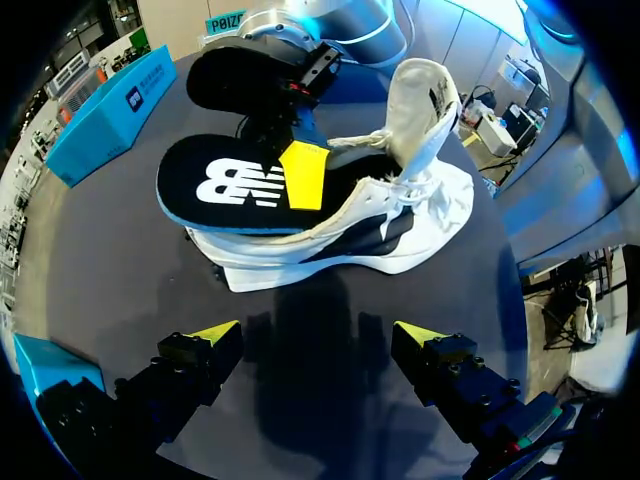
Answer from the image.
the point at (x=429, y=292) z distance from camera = 200 millimeters
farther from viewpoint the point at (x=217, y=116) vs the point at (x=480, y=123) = the point at (x=480, y=123)
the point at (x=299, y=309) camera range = 191 millimeters
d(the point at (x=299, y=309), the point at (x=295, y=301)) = 9 millimeters
